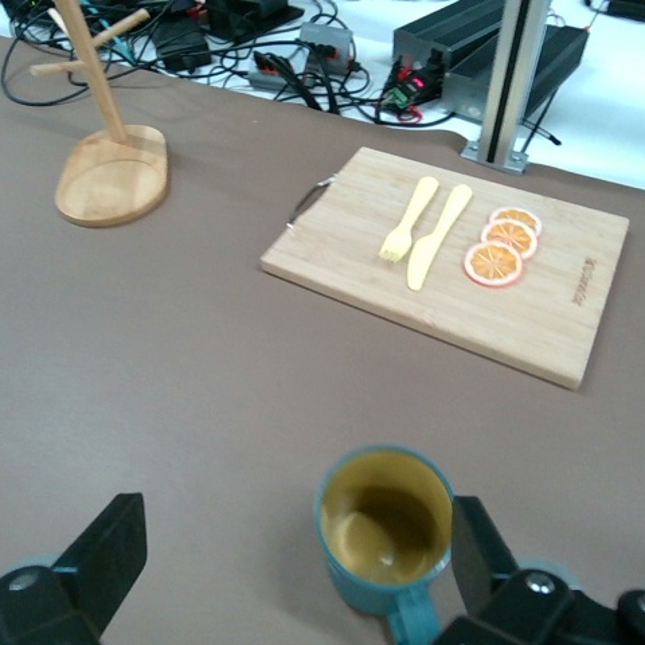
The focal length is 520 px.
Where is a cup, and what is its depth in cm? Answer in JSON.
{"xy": [384, 500], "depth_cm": 36.9}
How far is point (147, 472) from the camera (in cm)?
41.7
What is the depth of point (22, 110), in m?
0.812
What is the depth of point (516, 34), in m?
0.546
